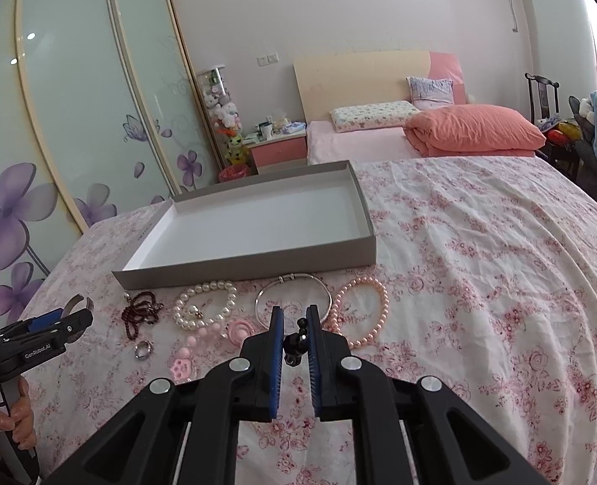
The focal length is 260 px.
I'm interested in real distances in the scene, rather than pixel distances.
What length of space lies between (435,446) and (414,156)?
134.8 centimetres

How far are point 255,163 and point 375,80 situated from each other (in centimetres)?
123.0

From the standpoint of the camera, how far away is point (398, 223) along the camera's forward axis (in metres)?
0.291

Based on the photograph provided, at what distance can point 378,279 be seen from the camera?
231mm

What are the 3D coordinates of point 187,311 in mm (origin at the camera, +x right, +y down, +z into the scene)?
(-115, 72, 246)

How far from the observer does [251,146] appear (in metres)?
1.922

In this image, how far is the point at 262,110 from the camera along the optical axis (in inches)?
81.47

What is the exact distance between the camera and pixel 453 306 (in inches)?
7.20

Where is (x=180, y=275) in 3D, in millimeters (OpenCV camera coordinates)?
(-130, 36, 266)

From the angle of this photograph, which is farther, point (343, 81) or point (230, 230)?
point (343, 81)

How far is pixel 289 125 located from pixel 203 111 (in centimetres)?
81.3

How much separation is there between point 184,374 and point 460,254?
28.1cm

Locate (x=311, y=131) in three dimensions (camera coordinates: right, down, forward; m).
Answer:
(0.101, -0.840, 1.837)

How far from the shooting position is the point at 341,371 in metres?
0.070

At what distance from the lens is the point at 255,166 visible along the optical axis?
2113mm

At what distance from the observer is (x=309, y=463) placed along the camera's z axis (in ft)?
0.385

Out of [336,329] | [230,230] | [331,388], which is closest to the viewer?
[331,388]

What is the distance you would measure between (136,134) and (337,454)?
1693 millimetres

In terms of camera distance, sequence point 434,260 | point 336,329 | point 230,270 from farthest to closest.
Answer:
1. point 230,270
2. point 434,260
3. point 336,329

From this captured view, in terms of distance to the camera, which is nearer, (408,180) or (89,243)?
(408,180)

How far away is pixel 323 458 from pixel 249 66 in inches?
94.75

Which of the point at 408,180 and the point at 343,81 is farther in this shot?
the point at 343,81

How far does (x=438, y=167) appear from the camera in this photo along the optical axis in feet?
1.282
